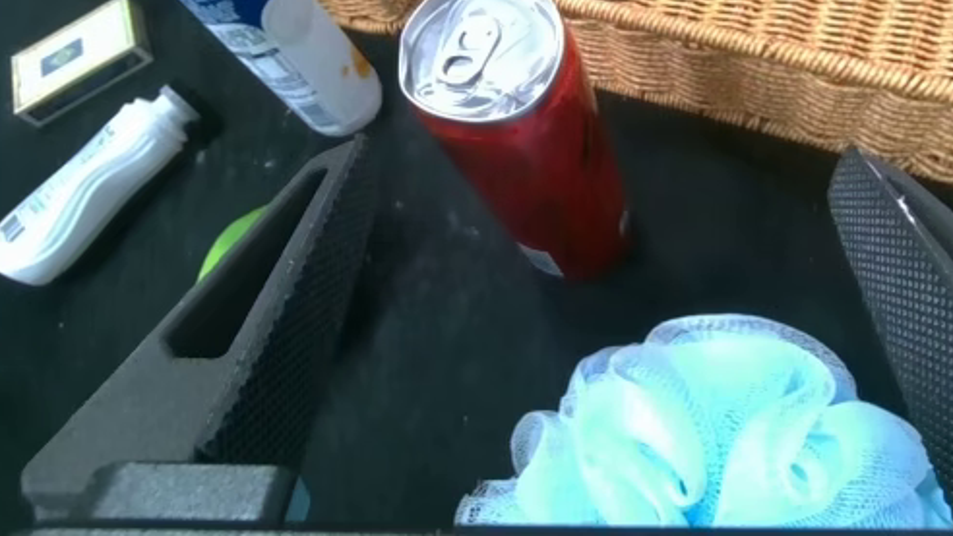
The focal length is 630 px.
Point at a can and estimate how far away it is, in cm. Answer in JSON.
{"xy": [512, 111], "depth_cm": 17.8}
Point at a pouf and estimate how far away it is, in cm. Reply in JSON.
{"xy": [717, 440], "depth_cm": 16.8}
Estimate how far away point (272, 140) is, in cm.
38.5
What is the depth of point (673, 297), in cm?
27.9
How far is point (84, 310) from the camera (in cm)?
36.2
